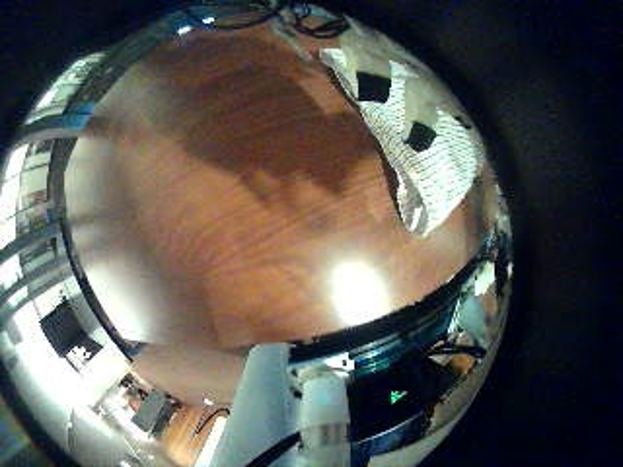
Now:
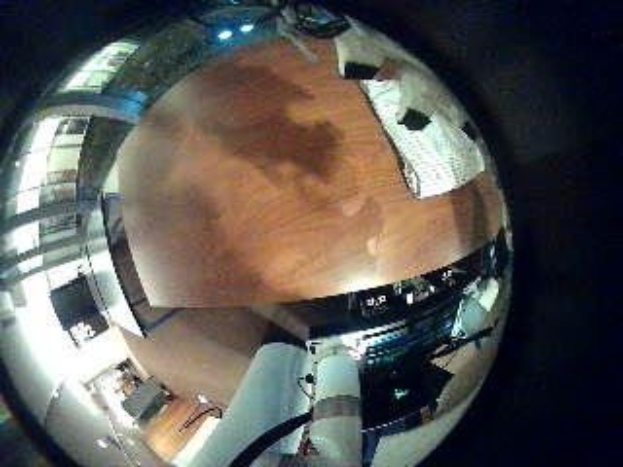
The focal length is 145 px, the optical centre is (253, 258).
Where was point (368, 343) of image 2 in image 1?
[357, 360]
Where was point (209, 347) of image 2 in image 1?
[203, 353]
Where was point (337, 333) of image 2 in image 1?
[321, 355]
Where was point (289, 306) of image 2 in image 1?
hidden
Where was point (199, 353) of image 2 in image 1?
[195, 360]
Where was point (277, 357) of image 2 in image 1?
[270, 356]
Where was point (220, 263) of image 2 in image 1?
[169, 306]
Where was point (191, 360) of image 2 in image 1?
[190, 368]
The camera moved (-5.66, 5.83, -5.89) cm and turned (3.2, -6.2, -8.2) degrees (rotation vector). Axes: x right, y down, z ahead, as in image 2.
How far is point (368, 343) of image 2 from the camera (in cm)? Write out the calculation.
Same point in image 1: (357, 360)
Lens distortion: too large to triangulate
Depth ≈ 24.0 cm
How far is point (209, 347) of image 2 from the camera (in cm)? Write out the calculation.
Same point in image 1: (203, 353)
Lens distortion: too large to triangulate
Depth ≈ 152.1 cm
